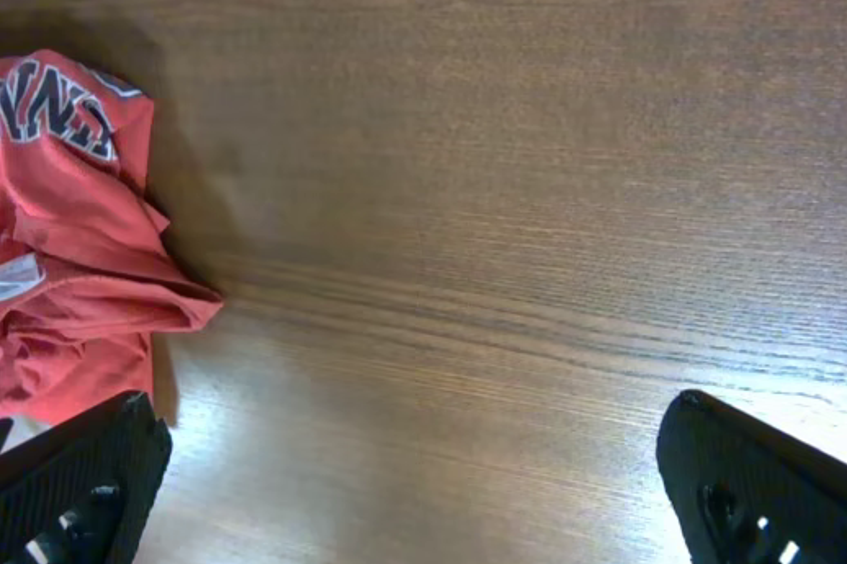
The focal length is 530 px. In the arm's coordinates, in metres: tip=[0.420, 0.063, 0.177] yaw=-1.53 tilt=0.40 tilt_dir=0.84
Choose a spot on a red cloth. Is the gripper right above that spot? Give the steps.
Red cloth: at (20, 131)
Where the gripper would land: (519, 299)
Error right in the picture ≈ -0.263 m
Error up in the picture ≈ 0.088 m
Picture right, in the arm's axes = (cos(yaw), sin(yaw)) = (cos(-1.53), sin(-1.53)) = (0.041, -0.999)
Picture up, in the arm's axes = (-sin(yaw), cos(yaw)) = (0.999, 0.041)
Move = error right · picture right + error up · picture up = -0.263 · (0.041, -0.999) + 0.088 · (0.999, 0.041) = (0.077, 0.266) m
Target = tip + move = (0.420, 0.063) + (0.077, 0.266) = (0.497, 0.329) m
Length of the move = √(0.077² + 0.266²) = 0.277 m
Lined up (within 0.02 m)? 0.277 ≥ 0.02, so no
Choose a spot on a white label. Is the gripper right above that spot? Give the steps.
White label: at (7, 280)
Where the gripper would land: (519, 299)
Error right in the picture ≈ -0.283 m
Error up in the picture ≈ 0.006 m
Picture right, in the arm's axes = (cos(yaw), sin(yaw)) = (cos(-1.53), sin(-1.53)) = (0.041, -0.999)
Picture up, in the arm's axes = (-sin(yaw), cos(yaw)) = (0.999, 0.041)
Move = error right · picture right + error up · picture up = -0.283 · (0.041, -0.999) + 0.006 · (0.999, 0.041) = (-0.006, 0.283) m
Target = tip + move = (0.420, 0.063) + (-0.006, 0.283) = (0.414, 0.346) m
Length of the move = √((-0.006)² + 0.283²) = 0.283 m
Lined up (within 0.02 m)? 0.283 ≥ 0.02, so no
